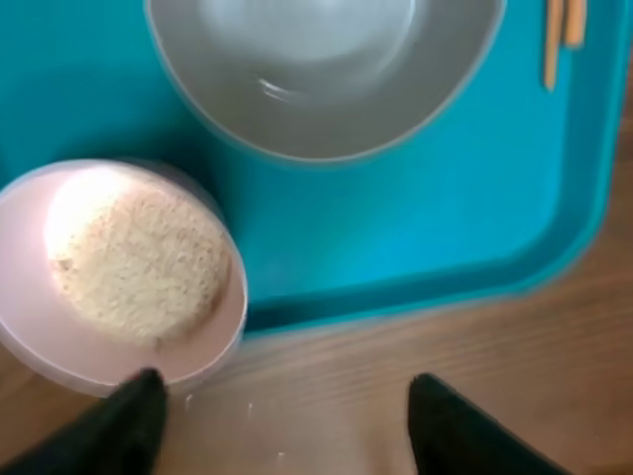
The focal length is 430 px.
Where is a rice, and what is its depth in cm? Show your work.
Location: (139, 256)
Endpoints: (47, 227), (223, 286)
Span in the image = √((223 − 47)² + (286 − 227)²) = 186 px
Real span ≈ 9.3 cm
Distance from the camera = focal length × real span / span in the image = 430 × 9.3 / 186 = 21.5 cm
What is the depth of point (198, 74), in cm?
16.1
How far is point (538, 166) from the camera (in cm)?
21.9
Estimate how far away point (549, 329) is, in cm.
27.0
